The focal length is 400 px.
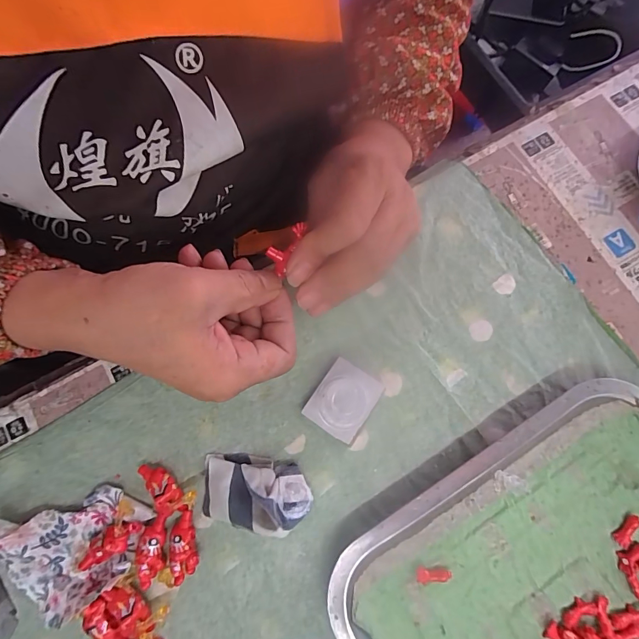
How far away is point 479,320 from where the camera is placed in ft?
1.018

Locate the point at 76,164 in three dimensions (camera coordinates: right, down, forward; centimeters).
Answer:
(-14.6, -9.3, 24.1)

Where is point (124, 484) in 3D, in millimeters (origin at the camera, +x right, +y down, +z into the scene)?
(-138, 117, 284)

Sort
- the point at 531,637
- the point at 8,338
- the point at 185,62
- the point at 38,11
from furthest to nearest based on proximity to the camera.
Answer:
the point at 531,637 > the point at 185,62 > the point at 8,338 > the point at 38,11

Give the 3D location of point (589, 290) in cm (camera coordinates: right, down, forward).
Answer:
(21.3, -2.3, 31.6)

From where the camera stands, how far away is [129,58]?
0.216m

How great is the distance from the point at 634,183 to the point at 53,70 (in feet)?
1.369

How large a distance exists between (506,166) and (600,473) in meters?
0.249

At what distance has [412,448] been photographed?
0.290 meters

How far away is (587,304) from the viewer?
31.1cm

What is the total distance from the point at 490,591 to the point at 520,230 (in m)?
0.266

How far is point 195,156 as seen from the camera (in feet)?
0.799

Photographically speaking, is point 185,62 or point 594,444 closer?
point 185,62

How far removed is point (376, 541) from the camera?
0.257m

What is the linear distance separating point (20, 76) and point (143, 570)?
28.8 centimetres

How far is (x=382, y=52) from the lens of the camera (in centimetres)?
30.4

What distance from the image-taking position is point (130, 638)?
0.254 m

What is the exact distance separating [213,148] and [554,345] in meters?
0.281

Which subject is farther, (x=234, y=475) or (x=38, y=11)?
(x=234, y=475)

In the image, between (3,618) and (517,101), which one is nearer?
(3,618)

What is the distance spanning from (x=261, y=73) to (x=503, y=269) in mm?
226

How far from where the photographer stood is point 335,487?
0.932 ft

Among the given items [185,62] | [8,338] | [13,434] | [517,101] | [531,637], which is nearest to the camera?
[8,338]
